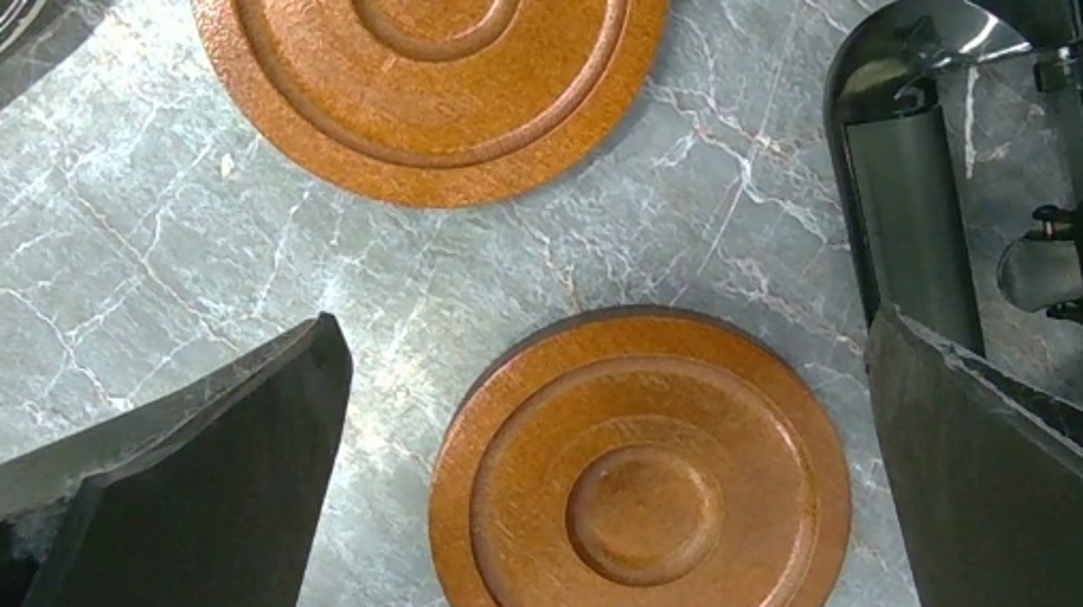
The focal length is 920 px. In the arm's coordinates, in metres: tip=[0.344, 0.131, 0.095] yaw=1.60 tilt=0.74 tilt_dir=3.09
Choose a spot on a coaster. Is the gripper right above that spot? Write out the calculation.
Coaster: pixel (642, 490)
Where the gripper would land: (586, 249)
Error right in the picture ≈ 0.014 m
Error up in the picture ≈ -0.063 m
Picture right, in the arm's axes = (cos(yaw), sin(yaw)) = (cos(1.60), sin(1.60)) = (-0.029, 1.000)
Picture up, in the arm's axes = (-sin(yaw), cos(yaw)) = (-1.000, -0.029)
Move = error right × picture right + error up × picture up = 0.014 × (-0.029, 1.000) + (-0.063) × (-1.000, -0.029) = (0.063, 0.016) m
Goal = tip + move = (0.344, 0.131) + (0.063, 0.016) = (0.407, 0.147) m
Distance to move = √(0.063² + 0.016²) = 0.065 m
Lined up (within 0.02 m)? 0.065 ≥ 0.02, so no
